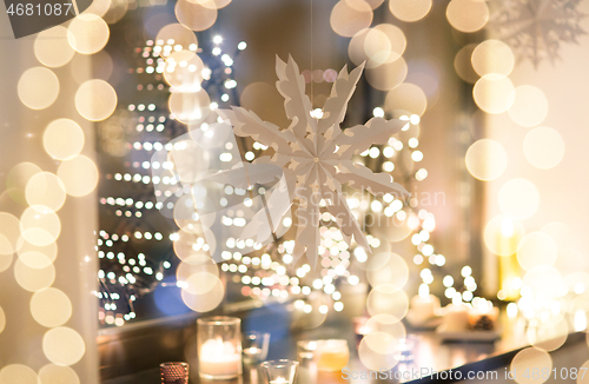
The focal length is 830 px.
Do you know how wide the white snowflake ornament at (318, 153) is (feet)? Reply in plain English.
I'd estimate 0.9 feet.
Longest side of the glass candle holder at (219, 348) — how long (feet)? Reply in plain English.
It comes to about 0.4 feet.
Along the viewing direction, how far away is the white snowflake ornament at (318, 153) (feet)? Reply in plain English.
It's about 4.0 feet away.
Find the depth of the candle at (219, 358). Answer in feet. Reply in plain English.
The depth is 4.7 feet.
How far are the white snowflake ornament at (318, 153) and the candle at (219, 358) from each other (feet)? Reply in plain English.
Just about 1.4 feet.
